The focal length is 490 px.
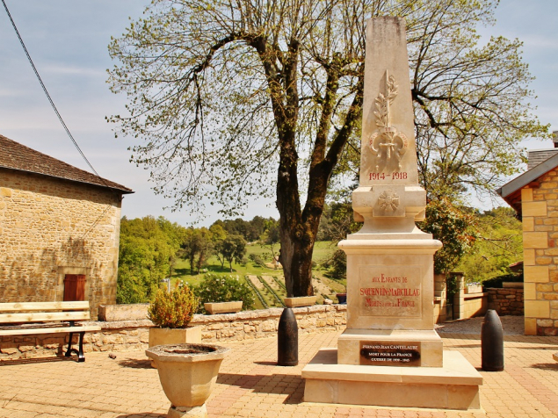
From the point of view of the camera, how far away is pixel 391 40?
21.7ft

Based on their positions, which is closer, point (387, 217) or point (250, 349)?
point (387, 217)

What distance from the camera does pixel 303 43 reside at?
13.9 m

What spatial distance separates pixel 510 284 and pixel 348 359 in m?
13.6

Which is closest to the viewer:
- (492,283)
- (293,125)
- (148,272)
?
(293,125)

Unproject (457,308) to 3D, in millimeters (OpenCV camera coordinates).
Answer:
(5841, 3266, 15985)

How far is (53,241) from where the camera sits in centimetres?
1804

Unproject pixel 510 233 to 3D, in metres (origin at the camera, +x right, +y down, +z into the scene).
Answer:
(14.54, 1.52, 30.56)

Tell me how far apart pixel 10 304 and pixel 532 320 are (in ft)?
34.9

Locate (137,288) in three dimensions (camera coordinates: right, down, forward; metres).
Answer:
(-12.13, 6.82, 42.26)

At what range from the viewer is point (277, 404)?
5469mm

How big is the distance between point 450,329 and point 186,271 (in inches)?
1743

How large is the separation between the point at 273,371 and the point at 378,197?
314 cm

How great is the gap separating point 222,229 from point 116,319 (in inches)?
2019

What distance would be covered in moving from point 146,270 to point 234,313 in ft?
120

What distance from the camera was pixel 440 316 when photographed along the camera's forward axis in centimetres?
1493

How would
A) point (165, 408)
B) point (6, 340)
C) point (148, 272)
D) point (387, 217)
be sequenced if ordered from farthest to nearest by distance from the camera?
point (148, 272), point (6, 340), point (387, 217), point (165, 408)

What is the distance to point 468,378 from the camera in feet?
17.0

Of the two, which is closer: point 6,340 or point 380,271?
point 380,271

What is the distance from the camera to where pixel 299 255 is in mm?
13298

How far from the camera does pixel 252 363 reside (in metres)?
7.98

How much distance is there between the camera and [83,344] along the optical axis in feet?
27.3
